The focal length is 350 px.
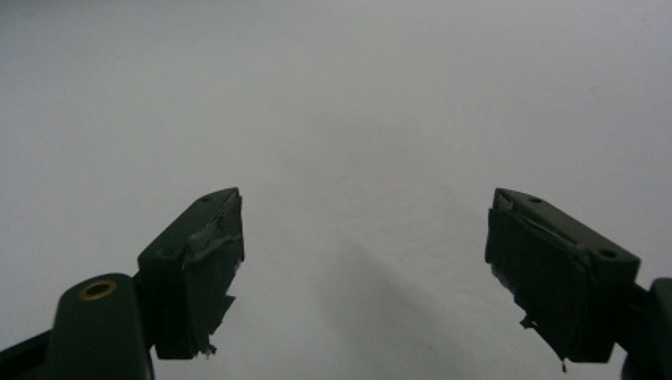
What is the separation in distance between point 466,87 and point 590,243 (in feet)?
0.52

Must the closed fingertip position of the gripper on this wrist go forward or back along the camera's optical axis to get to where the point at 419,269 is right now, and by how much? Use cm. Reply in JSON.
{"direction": "forward", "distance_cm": 3.3}

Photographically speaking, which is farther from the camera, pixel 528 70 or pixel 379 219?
pixel 528 70

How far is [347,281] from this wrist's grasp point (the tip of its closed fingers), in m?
0.04

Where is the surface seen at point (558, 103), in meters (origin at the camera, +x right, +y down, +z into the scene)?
(0.131, -0.051, 0.201)

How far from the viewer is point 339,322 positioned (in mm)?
133

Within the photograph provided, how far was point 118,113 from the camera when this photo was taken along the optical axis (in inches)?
7.17

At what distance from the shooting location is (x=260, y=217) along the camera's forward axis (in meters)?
0.15

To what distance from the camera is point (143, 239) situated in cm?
14.7

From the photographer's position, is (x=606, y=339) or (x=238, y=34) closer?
(x=606, y=339)

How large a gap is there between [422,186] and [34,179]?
183mm

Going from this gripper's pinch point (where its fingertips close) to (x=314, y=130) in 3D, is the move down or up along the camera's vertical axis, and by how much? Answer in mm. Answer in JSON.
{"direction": "up", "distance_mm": 38}

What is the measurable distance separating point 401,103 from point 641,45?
18.3cm

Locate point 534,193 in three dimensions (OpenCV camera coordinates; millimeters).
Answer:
(98, 2, 168)

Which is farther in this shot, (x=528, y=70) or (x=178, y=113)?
(x=528, y=70)

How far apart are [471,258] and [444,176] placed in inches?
1.68

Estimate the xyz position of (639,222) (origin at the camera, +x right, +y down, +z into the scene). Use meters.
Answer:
(0.144, 0.016, 0.162)

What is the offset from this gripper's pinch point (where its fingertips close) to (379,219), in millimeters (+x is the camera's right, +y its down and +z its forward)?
(11, 7, 45)

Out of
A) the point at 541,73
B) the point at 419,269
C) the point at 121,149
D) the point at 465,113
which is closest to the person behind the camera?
the point at 419,269

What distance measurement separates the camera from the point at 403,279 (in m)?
0.14

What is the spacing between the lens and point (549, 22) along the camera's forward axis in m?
0.24

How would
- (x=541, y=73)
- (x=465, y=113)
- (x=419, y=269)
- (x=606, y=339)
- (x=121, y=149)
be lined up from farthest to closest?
(x=541, y=73), (x=465, y=113), (x=121, y=149), (x=419, y=269), (x=606, y=339)

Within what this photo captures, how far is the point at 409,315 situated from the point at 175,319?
0.311 ft

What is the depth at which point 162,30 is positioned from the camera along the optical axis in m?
0.22

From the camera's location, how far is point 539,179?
172 mm

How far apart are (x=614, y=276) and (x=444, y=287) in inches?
3.29

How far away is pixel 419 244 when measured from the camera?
0.496 feet
